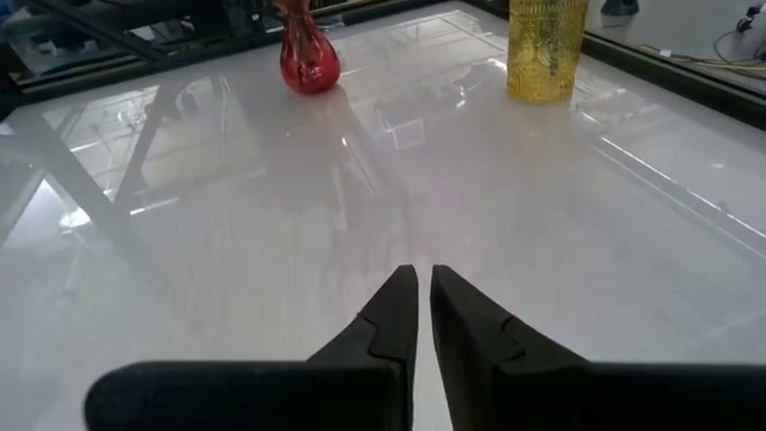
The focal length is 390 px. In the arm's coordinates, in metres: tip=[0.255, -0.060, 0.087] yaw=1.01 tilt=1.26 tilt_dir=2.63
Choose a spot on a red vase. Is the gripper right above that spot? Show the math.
Red vase: at (309, 64)
Going straight down, the gripper lands at: (444, 428)
Gap right in the picture ≈ -0.107 m
Gap up in the picture ≈ 0.365 m
Picture right, in the arm's axes = (cos(yaw), sin(yaw)) = (cos(1.01), sin(1.01)) = (0.532, 0.847)
Picture up, in the arm's axes = (-sin(yaw), cos(yaw)) = (-0.847, 0.532)
Move = gap right · picture right + gap up · picture up = -0.107 · (0.532, 0.847) + 0.365 · (-0.847, 0.532) = (-0.366, 0.104) m
New position = tip + move = (0.255, -0.060) + (-0.366, 0.104) = (-0.111, 0.044) m
Distance to move = √((-0.366)² + 0.104²) = 0.380 m
Lined up (within 0.02 m)? 0.380 ≥ 0.02, so no
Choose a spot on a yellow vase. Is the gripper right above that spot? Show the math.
Yellow vase: at (546, 19)
Going straight down, the gripper lands at: (444, 428)
Gap right in the picture ≈ 0.118 m
Gap up in the picture ≈ 0.271 m
Picture right, in the arm's axes = (cos(yaw), sin(yaw)) = (cos(1.01), sin(1.01)) = (0.532, 0.847)
Picture up, in the arm's axes = (-sin(yaw), cos(yaw)) = (-0.847, 0.532)
Move = gap right · picture right + gap up · picture up = 0.118 · (0.532, 0.847) + 0.271 · (-0.847, 0.532) = (-0.167, 0.244) m
New position = tip + move = (0.255, -0.060) + (-0.167, 0.244) = (0.088, 0.184) m
Distance to move = √((-0.167)² + 0.244²) = 0.296 m
Lined up (within 0.02 m)? 0.296 ≥ 0.02, so no
